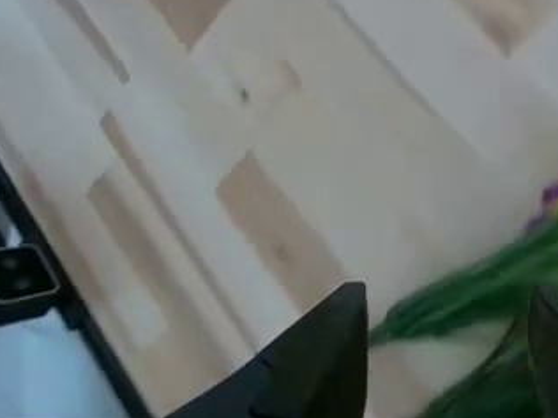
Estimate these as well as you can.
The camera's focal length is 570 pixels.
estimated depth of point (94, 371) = 0.440 meters
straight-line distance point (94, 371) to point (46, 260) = 0.087 meters
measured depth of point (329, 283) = 0.319 meters
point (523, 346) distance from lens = 0.254 meters
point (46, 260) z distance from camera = 0.452 meters
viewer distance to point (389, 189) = 0.293 meters
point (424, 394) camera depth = 0.288 meters
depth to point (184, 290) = 0.385 meters
